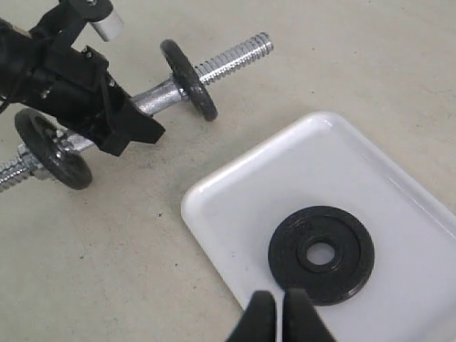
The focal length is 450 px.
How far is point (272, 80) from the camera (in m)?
0.530
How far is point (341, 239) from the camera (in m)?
0.392
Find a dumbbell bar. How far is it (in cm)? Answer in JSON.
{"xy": [230, 56], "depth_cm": 44.8}
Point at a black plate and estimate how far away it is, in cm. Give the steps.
Position in the image: (289, 251)
Edges: (275, 231), (369, 277)
Size in pixels = √((369 - 275)² + (277 - 231)²) = 105 px
Actual size ≈ 9.0 cm
Distance = focal length × actual size / size in pixels = 450 × 9.0 / 105 = 38.6 cm
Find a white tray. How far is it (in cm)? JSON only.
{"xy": [423, 273], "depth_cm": 38.2}
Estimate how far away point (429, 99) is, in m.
0.490
